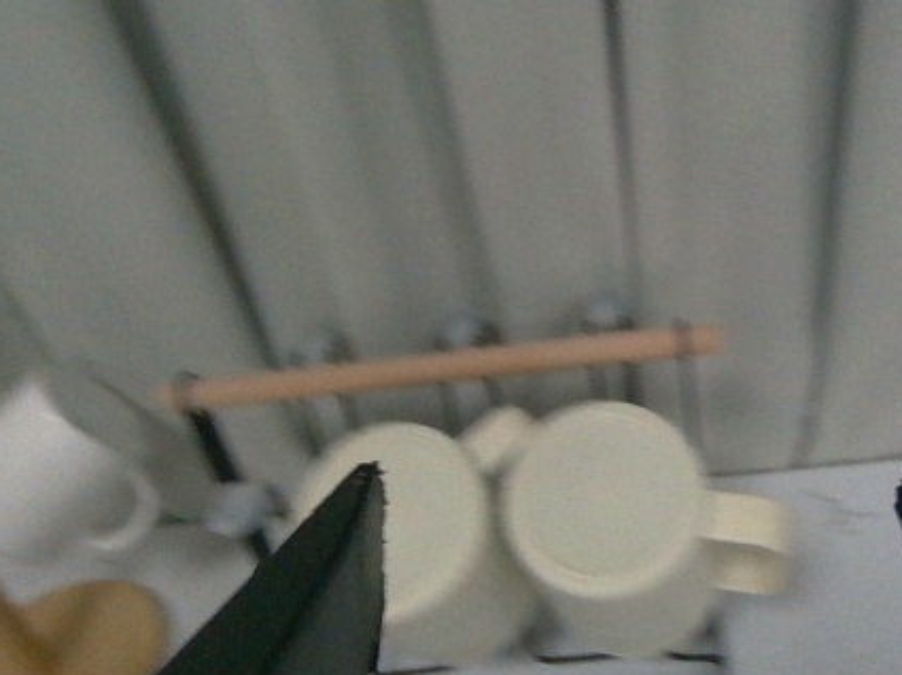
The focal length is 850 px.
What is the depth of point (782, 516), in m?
0.302
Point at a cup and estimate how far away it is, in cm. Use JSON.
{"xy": [618, 531], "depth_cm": 29.8}
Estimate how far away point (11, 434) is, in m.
0.387
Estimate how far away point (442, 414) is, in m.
0.377
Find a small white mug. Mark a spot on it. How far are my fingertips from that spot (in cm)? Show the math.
Where the fingertips would meet: pixel (604, 471), depth ≈ 10.0 cm
Small white mug: pixel (459, 599), depth ≈ 30.5 cm
Ahead = object depth − fingertip depth = 30.5 − 10.0 = 20.5 cm
Right of the fingertips ≈ -3.6 cm
Down from the fingertips ≈ 9.3 cm
Total distance = √(ahead² + right² + down²) = √(20.5² + (-3.6)² + 9.3²) = 22.8 cm
